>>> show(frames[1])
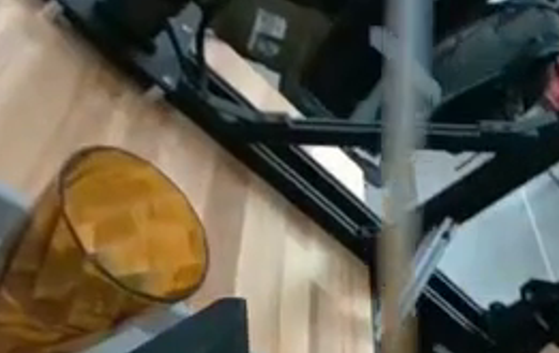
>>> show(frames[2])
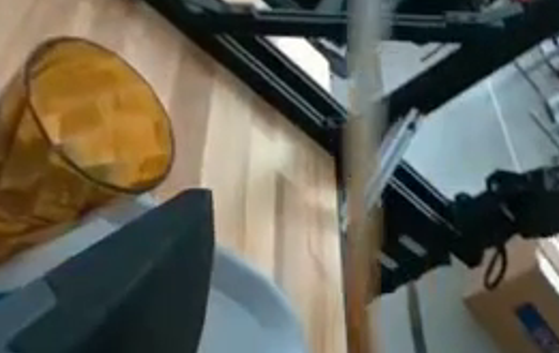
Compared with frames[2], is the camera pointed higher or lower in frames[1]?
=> higher
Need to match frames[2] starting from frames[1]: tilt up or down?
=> down
